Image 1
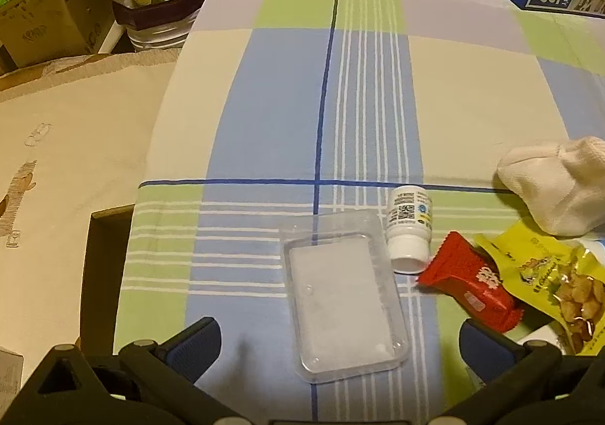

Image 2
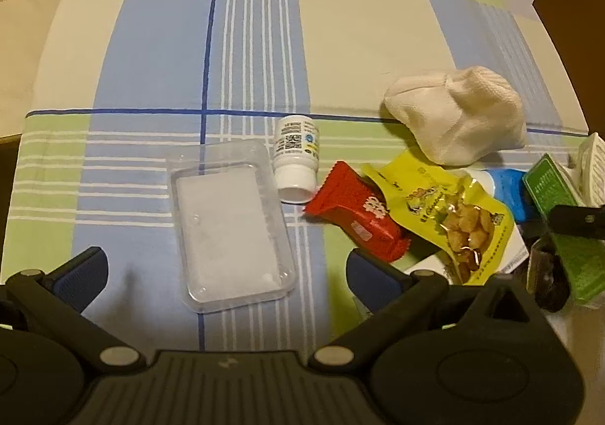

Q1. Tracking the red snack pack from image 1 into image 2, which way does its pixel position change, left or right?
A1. Left.

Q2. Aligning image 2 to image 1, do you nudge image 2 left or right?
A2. Right.

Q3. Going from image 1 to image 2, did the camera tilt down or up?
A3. Down.

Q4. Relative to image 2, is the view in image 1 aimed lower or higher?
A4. Higher.

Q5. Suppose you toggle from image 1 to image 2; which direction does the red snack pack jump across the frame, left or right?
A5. Left.

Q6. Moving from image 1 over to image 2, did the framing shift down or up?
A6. Down.

